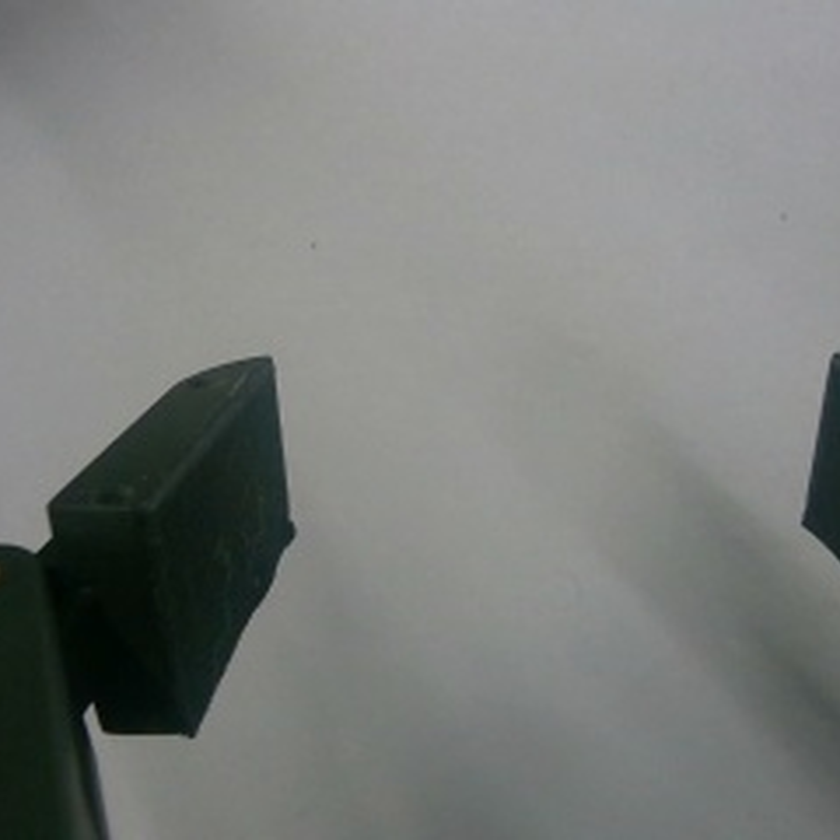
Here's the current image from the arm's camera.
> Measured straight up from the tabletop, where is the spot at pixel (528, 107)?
Measured up from the tabletop, the spot at pixel (528, 107) is at 0.0 cm.
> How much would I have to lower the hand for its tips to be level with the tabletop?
The tool tip's height over the tabletop is 3.8 cm.
